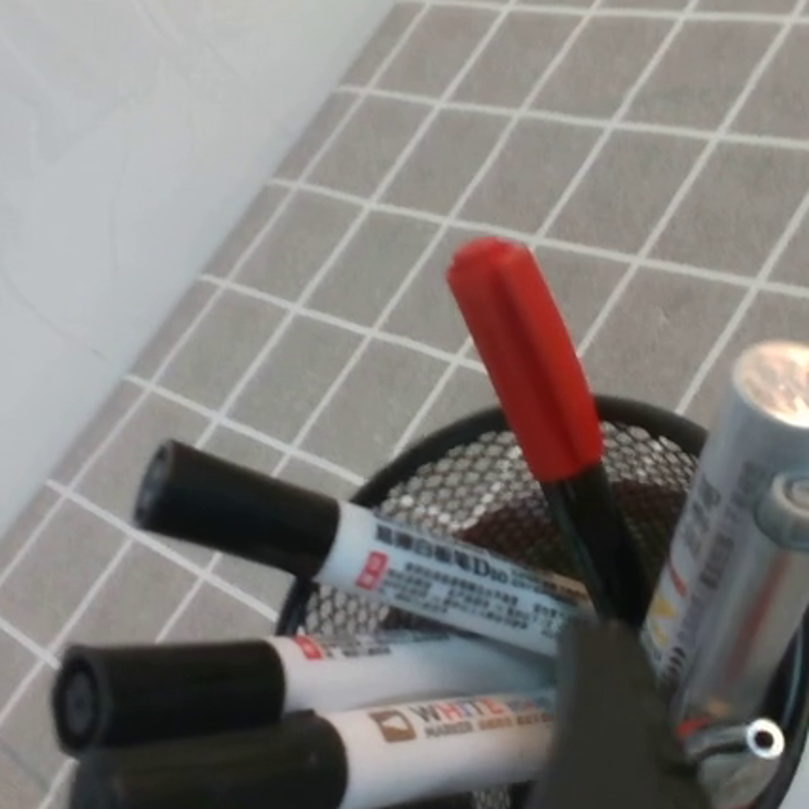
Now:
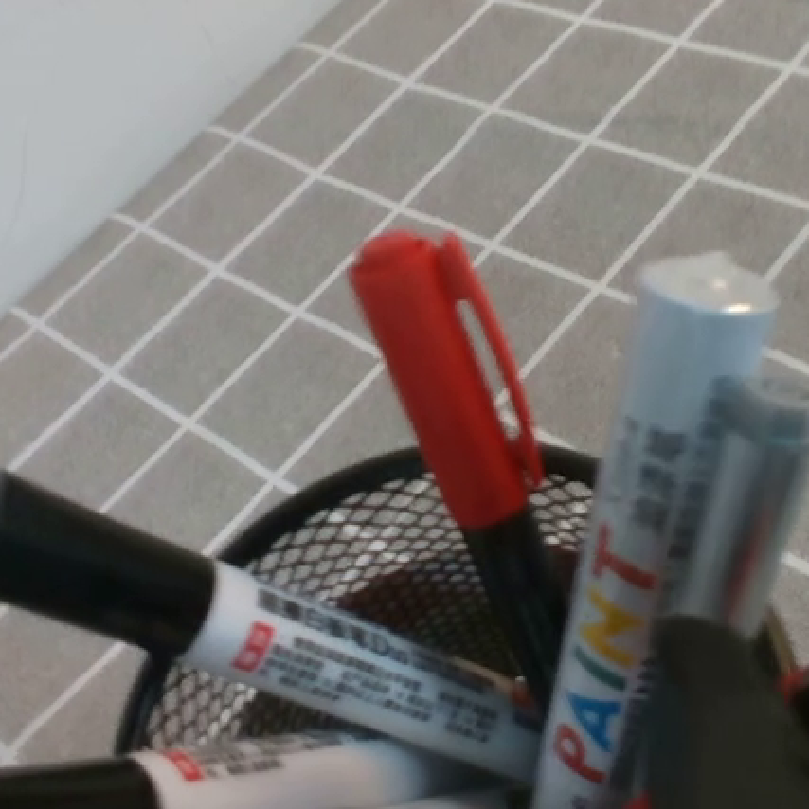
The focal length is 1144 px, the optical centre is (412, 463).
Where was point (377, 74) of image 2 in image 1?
[412, 101]
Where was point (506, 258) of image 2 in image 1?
[552, 249]
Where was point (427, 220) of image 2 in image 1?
[475, 228]
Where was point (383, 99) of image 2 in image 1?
[420, 123]
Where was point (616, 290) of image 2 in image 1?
[655, 260]
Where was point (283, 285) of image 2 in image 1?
[355, 311]
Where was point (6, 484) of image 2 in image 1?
moved
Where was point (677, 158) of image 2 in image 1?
[696, 126]
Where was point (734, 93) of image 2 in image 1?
[741, 54]
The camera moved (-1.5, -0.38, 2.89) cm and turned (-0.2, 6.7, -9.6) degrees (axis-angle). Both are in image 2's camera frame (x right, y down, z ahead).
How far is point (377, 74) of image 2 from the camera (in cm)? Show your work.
In image 1: (412, 101)
Lens distortion: small
Without the rotation = (412, 101) rotated by (0.2, -6.7, 9.6) degrees = (339, 89)
Shift in x = 339 - 377 = -38 px
Pixels from centre = 339 - 412 = -73 px
Depth = (focal length * move right - pixels from centre * move ahead) / shift = (1144 * (-1.5) - (-73) * 2.89) / (-38) = (-1716 - (-210.97)) / (-38) = -1505.03 / (-38) = 39.6 cm
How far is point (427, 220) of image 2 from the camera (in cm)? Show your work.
In image 1: (475, 228)
Lens distortion: small
Without the rotation = (475, 228) rotated by (0.2, -6.7, 9.6) degrees = (380, 227)
Shift in x = 380 - 427 = -47 px
Pixels from centre = 380 - 412 = -32 px
Depth = (focal length * move right - pixels from centre * move ahead) / shift = (1144 * (-1.5) - (-32) * 2.89) / (-47) = (-1716 - (-92.48)) / (-47) = -1623.52 / (-47) = 34.5 cm
